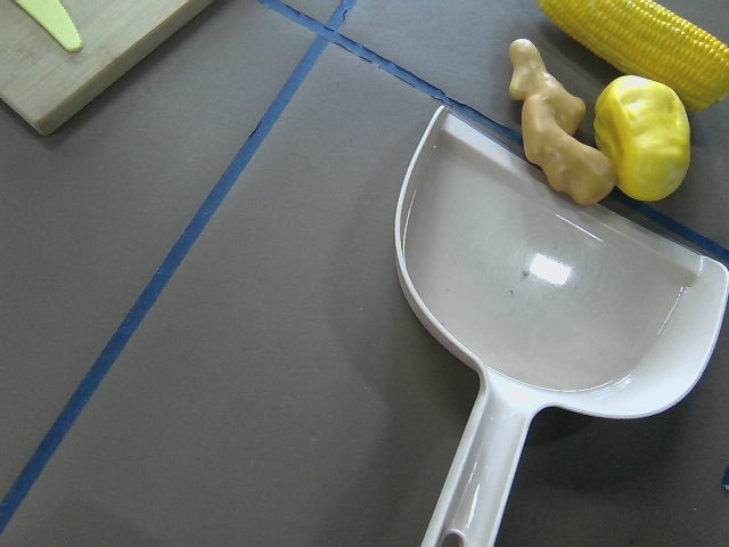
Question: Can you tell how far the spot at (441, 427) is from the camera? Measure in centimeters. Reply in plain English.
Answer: Estimated at 33.9 cm.

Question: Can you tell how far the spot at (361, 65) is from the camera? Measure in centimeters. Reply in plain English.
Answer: Estimated at 39.2 cm.

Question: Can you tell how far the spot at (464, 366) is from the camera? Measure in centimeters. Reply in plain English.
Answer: Estimated at 35.0 cm.

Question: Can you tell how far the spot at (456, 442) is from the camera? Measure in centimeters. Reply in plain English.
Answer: Estimated at 33.8 cm.

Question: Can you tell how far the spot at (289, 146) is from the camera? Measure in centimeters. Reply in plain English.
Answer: Estimated at 37.1 cm.

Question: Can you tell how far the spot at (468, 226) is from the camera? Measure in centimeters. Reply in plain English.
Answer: Estimated at 37.0 cm.

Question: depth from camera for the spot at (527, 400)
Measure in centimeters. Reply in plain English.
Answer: 29.1 cm, roughly.

